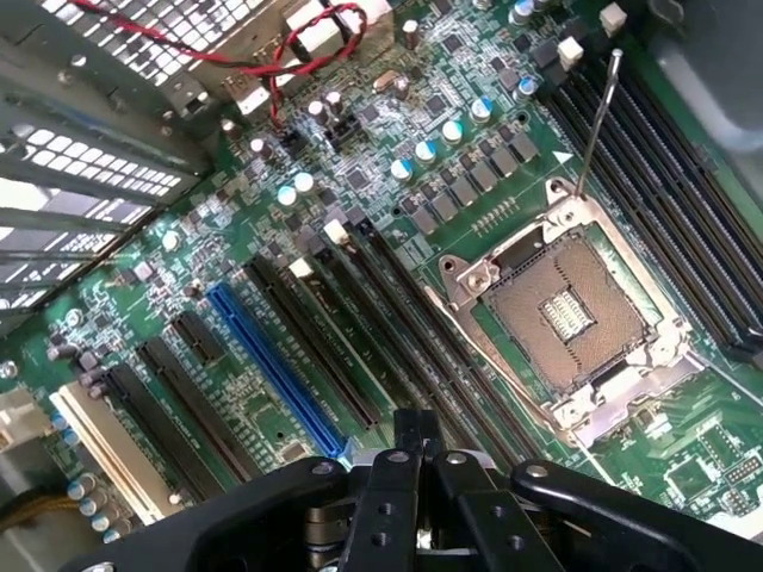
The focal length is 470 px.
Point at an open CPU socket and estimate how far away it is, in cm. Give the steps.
Location: (572, 312)
Endpoints: (508, 238), (633, 411)
Apparent span = √((633 - 508)² + (411 - 238)²) = 213 px
Real span ≈ 8.9 cm
Depth = focal length × real span / apparent span = 470 × 8.9 / 213 = 19.6 cm
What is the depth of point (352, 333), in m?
0.21
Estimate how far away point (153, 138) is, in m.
0.17
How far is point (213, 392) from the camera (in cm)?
21.4
